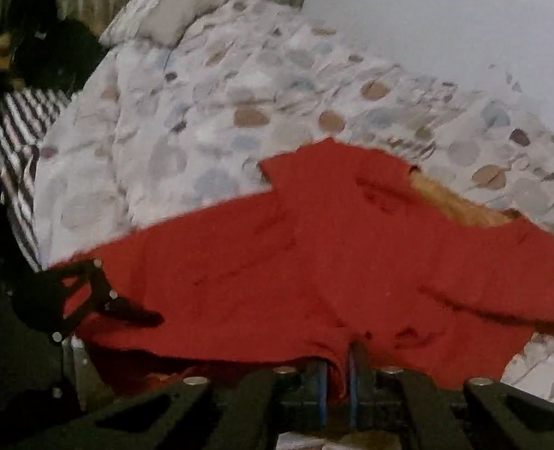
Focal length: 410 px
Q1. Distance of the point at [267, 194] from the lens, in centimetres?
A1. 53.5 centimetres

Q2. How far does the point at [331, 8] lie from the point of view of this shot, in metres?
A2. 1.878 metres

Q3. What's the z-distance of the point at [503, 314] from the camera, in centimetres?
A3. 37.9 centimetres

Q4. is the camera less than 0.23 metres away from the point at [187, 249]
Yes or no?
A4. no

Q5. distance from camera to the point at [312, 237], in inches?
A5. 17.7 inches

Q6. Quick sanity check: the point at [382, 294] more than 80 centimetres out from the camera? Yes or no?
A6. no

